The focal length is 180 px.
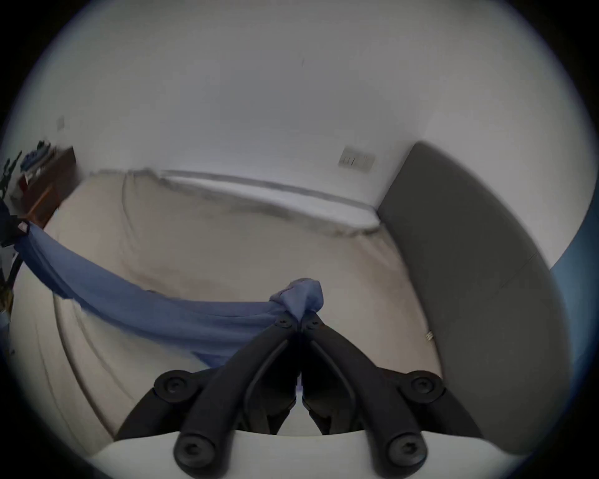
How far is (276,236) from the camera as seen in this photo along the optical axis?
631mm

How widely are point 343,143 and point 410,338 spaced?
33.51 inches

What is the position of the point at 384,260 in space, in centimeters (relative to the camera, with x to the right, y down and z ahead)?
(36.2, 8.9, 69.6)

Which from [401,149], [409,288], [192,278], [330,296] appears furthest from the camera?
[401,149]

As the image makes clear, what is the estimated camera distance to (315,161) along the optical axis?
81.1 cm

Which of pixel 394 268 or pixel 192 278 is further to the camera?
pixel 394 268

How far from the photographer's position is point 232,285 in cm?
46.1

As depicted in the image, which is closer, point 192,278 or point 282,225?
point 192,278

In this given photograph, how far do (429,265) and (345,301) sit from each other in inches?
15.07

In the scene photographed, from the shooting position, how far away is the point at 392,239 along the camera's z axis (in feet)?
2.68

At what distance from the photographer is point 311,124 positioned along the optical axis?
2.206 feet

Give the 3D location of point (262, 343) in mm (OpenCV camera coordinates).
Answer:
(-17, 49, 74)

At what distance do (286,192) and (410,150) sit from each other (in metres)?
0.68

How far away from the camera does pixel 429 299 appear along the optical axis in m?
0.54

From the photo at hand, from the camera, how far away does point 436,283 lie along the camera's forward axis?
1.713ft

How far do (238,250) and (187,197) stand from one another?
370 millimetres

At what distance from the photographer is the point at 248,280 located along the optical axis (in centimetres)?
48.5

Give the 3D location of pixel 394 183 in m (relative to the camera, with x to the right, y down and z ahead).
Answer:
(0.514, -0.303, 0.840)

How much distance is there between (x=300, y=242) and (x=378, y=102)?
70.9 centimetres

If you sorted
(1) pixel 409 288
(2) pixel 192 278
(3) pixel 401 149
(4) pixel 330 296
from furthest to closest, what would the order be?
(3) pixel 401 149
(1) pixel 409 288
(4) pixel 330 296
(2) pixel 192 278

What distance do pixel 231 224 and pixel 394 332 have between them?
675 mm

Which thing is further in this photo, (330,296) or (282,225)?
(282,225)

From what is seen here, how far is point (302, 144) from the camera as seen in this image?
0.74m
